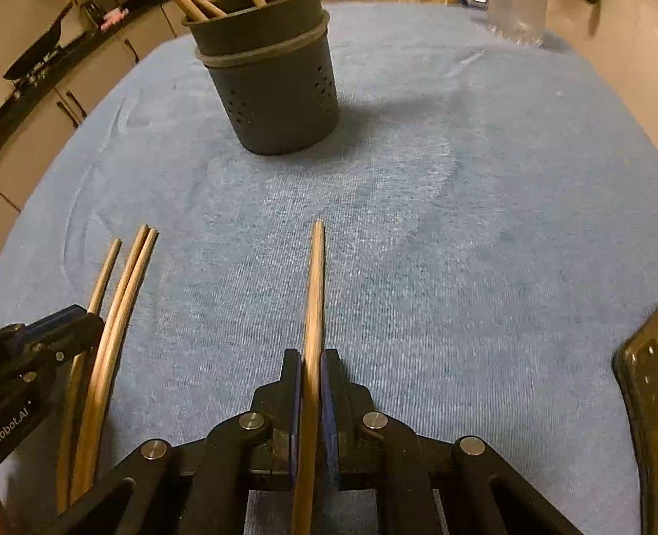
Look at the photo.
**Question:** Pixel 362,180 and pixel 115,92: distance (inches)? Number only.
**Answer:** 17.5

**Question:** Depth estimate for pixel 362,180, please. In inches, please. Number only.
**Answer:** 6.7

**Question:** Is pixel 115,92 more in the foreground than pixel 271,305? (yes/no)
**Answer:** no

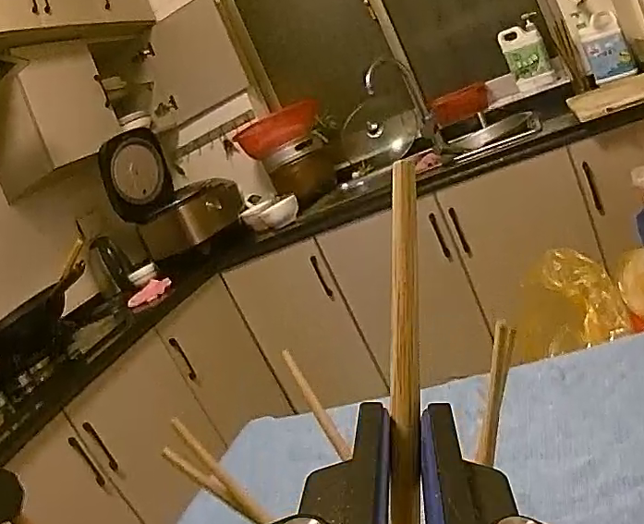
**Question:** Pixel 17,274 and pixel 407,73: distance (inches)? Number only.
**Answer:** 59.3

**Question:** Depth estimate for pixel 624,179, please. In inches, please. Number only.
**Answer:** 49.5

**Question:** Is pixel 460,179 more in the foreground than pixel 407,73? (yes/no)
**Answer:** yes

